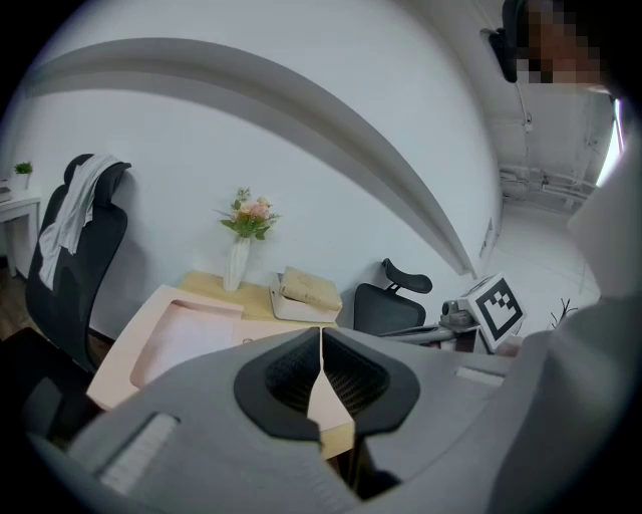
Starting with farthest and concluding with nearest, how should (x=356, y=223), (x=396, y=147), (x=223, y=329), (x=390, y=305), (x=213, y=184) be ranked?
(x=390, y=305)
(x=356, y=223)
(x=396, y=147)
(x=213, y=184)
(x=223, y=329)

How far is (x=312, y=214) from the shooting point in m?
0.648

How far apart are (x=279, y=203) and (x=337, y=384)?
0.604 m

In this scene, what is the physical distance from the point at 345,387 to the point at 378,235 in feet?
2.772

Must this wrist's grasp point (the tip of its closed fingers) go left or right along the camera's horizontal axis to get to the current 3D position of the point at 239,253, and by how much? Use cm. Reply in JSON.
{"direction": "left", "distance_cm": 29.2}

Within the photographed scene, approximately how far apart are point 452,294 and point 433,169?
2169mm

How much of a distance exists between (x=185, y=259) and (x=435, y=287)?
6.873 ft

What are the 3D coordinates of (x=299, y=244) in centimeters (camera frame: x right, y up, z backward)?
(-10.3, 5.0, -67.1)

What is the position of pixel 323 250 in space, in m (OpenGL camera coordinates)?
(0.005, 0.025, -0.731)

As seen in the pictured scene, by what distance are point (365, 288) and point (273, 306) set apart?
526 mm

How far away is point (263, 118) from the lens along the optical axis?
1.432ft

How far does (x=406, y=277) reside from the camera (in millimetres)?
861

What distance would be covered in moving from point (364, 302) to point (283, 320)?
48.5 cm

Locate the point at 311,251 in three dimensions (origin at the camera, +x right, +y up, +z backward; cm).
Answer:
(-5.1, 1.9, -70.6)

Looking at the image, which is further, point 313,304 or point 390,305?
point 390,305

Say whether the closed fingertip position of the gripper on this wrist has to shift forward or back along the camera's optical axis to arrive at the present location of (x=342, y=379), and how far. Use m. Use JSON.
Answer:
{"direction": "back", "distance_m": 0.027}

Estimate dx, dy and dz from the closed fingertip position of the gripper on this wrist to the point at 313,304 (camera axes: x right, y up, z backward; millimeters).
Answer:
(-40, -122, -414)

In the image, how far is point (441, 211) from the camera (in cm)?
79.9

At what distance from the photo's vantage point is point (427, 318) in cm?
166.4

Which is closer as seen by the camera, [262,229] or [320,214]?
[262,229]

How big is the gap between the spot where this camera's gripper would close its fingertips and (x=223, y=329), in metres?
0.398

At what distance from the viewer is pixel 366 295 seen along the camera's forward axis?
0.830 meters

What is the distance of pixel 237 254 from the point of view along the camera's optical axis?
478mm

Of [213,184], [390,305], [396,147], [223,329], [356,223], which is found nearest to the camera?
[223,329]

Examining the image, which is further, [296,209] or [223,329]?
[296,209]

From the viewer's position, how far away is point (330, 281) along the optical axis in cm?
67.6

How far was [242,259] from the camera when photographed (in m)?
0.494
